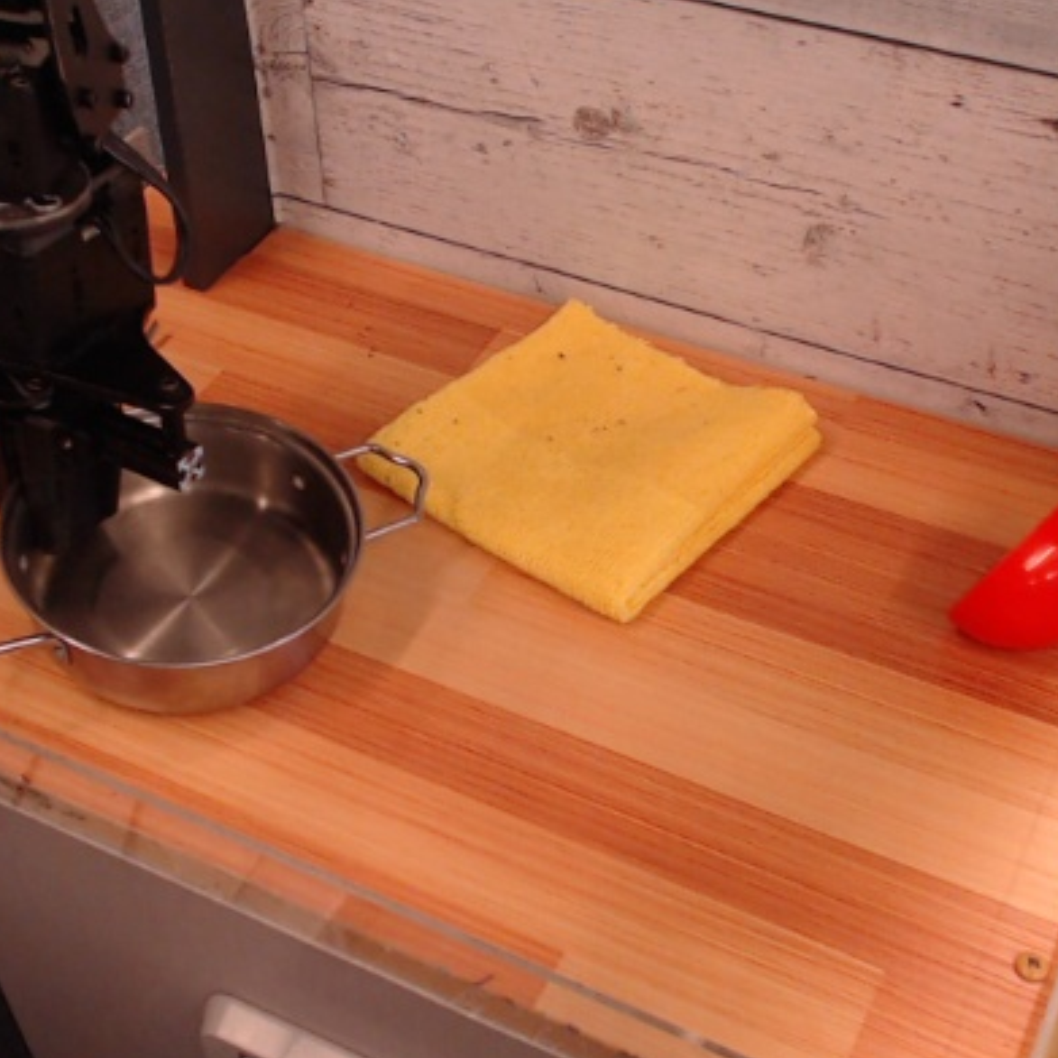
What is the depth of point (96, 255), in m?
0.429
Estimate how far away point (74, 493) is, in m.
0.451
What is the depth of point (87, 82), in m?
0.395
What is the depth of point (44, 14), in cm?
36.9
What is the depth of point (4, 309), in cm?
42.2
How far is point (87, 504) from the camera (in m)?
0.473
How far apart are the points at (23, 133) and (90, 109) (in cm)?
1.9
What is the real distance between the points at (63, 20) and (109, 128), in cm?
4.3
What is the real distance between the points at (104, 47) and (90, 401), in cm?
9.2
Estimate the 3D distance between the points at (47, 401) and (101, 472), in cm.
3.1
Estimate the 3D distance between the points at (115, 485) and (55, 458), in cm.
3.5
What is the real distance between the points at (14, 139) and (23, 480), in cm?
11.3
